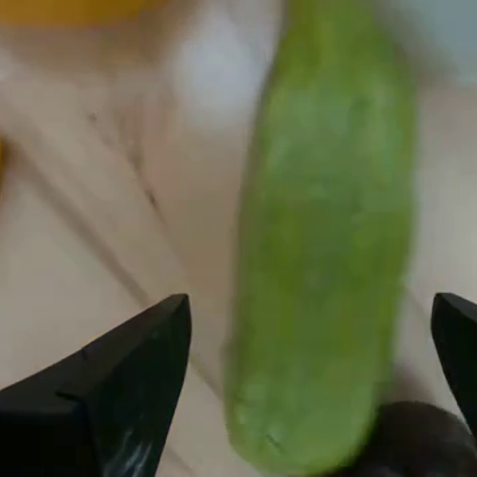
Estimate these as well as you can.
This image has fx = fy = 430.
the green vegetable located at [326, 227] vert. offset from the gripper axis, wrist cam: Up by 2.5 centimetres
